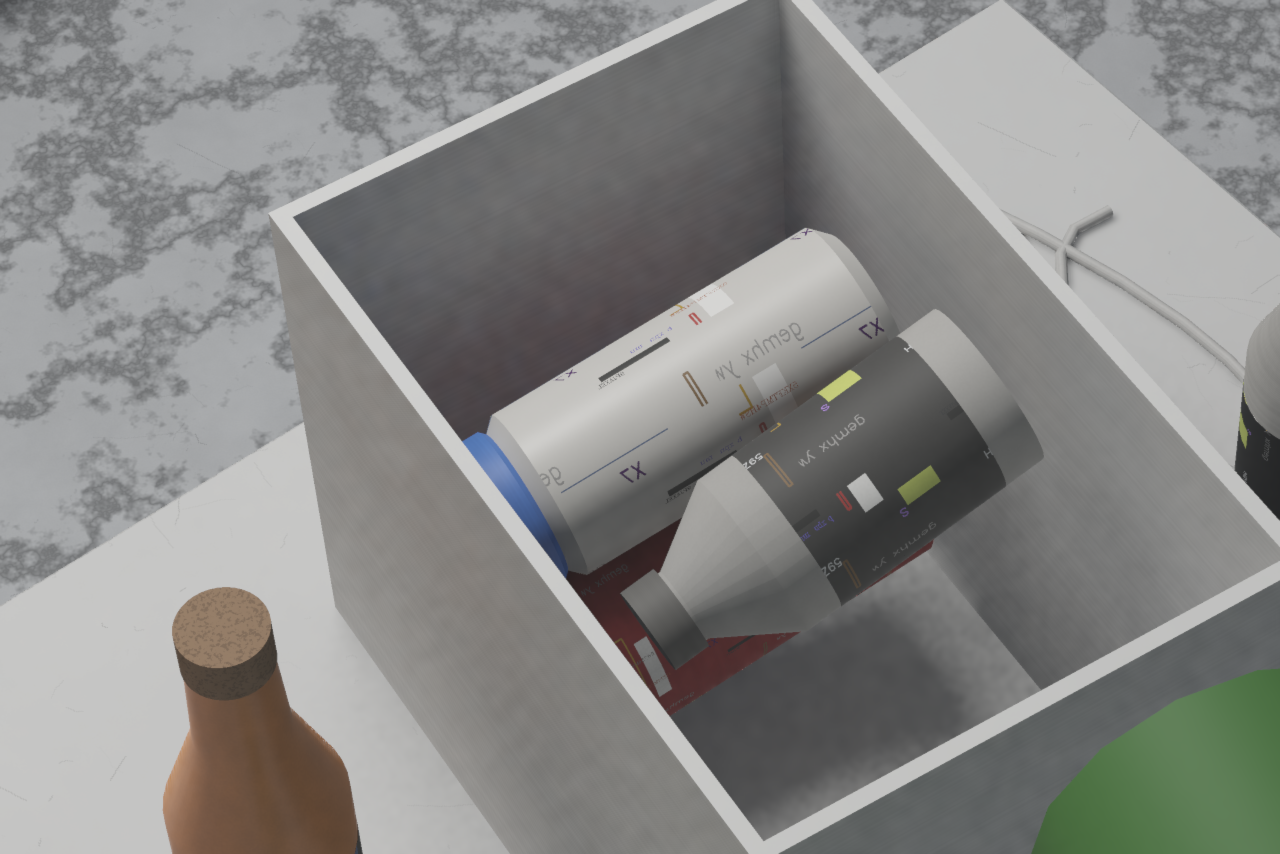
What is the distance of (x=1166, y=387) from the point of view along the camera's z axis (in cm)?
163.9

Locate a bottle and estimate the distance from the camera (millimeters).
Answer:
[837,493], 1348 millimeters

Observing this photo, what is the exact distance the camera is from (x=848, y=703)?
1553mm

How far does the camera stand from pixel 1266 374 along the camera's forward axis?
1.486 m

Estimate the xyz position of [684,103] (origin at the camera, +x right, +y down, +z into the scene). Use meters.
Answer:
(0.015, -0.111, 1.490)

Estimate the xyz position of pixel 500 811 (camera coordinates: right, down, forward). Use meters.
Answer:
(-0.048, 0.134, 1.507)

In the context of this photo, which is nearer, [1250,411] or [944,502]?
[944,502]

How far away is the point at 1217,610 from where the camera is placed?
130.5 centimetres

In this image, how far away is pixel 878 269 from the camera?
150.9cm

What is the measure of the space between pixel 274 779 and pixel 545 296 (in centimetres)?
25.2

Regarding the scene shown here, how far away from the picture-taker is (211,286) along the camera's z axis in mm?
2585

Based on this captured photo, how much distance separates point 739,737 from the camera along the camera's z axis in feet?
5.071

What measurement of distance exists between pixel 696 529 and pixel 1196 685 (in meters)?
0.163

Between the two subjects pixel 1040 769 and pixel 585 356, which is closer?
pixel 1040 769

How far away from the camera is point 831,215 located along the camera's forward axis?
1.526 meters

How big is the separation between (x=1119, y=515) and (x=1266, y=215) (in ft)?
3.922

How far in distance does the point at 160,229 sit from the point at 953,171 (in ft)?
4.133

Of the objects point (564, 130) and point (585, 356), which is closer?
point (564, 130)
